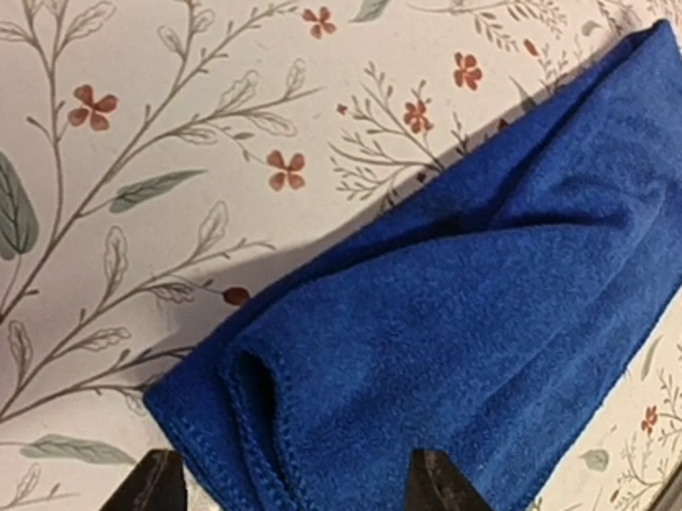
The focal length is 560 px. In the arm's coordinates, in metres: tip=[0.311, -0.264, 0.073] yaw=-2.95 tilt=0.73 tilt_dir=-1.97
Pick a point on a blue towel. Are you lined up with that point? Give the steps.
Blue towel: at (472, 324)
Where the gripper would land, going straight down: (203, 410)
Gap right in the image ≈ 0.090 m
Gap up in the image ≈ 0.019 m
Image right, in the arm's axes = (cos(yaw), sin(yaw)) = (cos(-2.95), sin(-2.95)) = (-0.982, -0.190)
Image up, in the arm's axes = (-sin(yaw), cos(yaw)) = (0.190, -0.982)
Move = gap right · image right + gap up · image up = 0.090 · (-0.982, -0.190) + 0.019 · (0.190, -0.982) = (-0.085, -0.036) m
Goal = tip + move = (0.311, -0.264) + (-0.085, -0.036) = (0.226, -0.300) m
Distance to move = √((-0.085)² + (-0.036)²) = 0.092 m
Lined up (within 0.02 m)? 0.092 ≥ 0.02, so no
